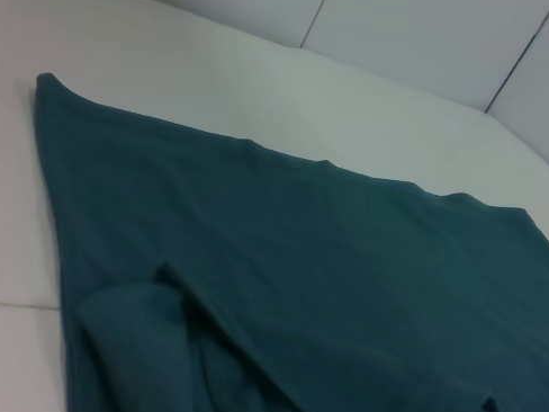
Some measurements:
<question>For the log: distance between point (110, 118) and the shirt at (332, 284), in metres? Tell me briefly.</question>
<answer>The Euclidean distance from point (110, 118) to the shirt at (332, 284) measures 0.207 metres.</answer>
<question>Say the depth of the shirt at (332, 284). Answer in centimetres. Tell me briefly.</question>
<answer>The depth of the shirt at (332, 284) is 45.2 centimetres.</answer>
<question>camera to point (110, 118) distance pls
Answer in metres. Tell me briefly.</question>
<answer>The z-distance from the camera to point (110, 118) is 0.510 metres.</answer>
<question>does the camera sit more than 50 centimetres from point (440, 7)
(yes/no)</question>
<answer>yes</answer>
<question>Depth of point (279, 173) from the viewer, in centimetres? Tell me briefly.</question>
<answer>The camera is separated from point (279, 173) by 56.0 centimetres.</answer>
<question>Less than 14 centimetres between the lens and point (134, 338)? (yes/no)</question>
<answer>no</answer>
